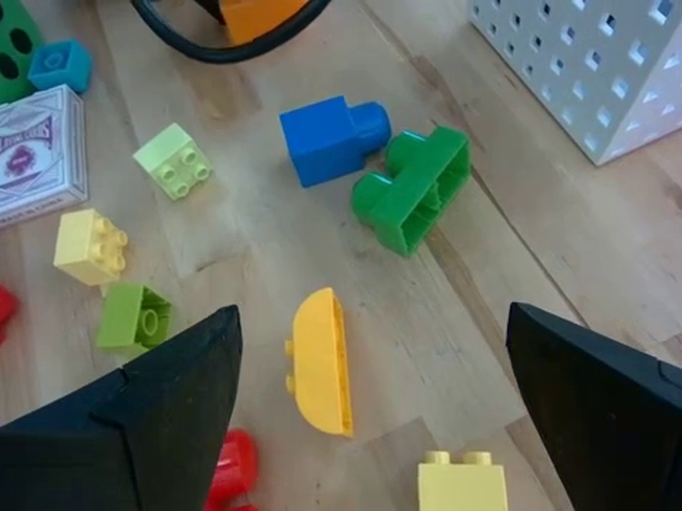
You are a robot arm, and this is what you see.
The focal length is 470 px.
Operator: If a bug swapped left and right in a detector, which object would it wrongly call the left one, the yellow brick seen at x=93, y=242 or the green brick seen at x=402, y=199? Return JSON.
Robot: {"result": "the green brick"}
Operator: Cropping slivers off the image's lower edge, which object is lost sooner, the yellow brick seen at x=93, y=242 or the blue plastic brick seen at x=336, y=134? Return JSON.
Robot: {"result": "the yellow brick"}
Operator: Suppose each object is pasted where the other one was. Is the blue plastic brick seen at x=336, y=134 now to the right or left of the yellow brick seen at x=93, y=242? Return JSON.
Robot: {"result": "left"}
